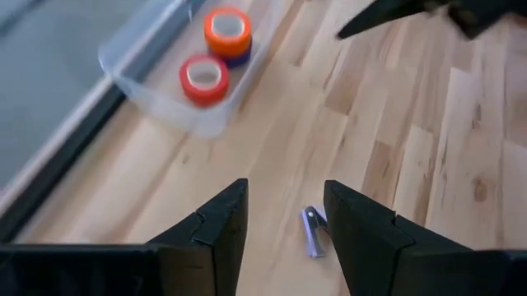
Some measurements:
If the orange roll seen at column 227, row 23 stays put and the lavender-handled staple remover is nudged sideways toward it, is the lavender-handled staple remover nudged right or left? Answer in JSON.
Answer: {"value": "left"}
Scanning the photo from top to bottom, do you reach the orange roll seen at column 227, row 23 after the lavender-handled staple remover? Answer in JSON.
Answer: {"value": "no"}
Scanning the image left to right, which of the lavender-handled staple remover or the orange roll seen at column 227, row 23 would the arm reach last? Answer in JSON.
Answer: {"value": "the lavender-handled staple remover"}
